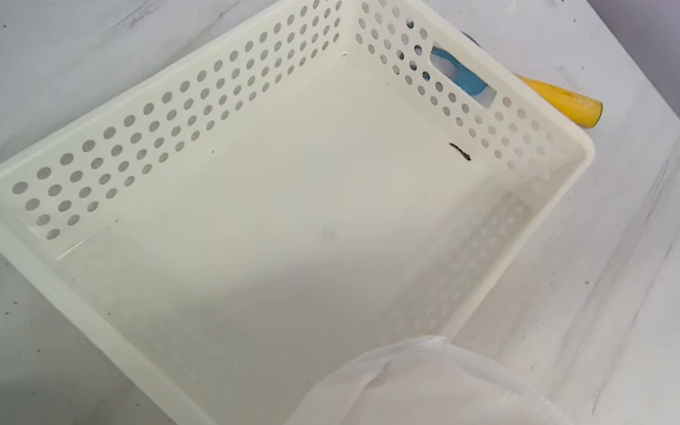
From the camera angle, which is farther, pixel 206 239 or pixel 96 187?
pixel 206 239

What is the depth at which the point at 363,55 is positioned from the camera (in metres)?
0.509

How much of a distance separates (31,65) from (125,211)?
0.152 metres

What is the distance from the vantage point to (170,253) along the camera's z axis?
1.283ft

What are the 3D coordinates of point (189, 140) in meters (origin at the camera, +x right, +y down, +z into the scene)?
(-0.109, -0.047, 0.420)

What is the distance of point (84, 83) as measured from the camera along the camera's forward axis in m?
0.466

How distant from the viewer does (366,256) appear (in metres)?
0.409

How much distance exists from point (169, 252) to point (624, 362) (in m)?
0.368

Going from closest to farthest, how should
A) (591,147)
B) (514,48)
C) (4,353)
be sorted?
(4,353), (591,147), (514,48)

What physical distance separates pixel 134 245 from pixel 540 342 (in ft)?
1.032

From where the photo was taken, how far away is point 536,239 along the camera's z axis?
0.441 m

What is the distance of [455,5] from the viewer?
587 mm

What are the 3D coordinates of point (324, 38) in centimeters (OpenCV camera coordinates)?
(-0.9, -13.9, 48.6)

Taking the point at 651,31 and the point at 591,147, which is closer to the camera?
the point at 591,147

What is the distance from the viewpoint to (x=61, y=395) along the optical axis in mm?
337

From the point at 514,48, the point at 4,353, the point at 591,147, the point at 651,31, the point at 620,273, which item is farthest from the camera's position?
the point at 651,31

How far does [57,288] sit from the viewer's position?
287mm

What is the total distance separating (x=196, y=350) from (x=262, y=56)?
0.710 ft

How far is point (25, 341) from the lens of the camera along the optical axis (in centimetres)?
35.3

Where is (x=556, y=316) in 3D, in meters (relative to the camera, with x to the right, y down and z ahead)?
(0.183, 0.081, 0.403)

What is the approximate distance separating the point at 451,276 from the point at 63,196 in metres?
0.272

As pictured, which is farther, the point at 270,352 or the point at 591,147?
the point at 591,147

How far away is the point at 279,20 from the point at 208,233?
6.34 inches
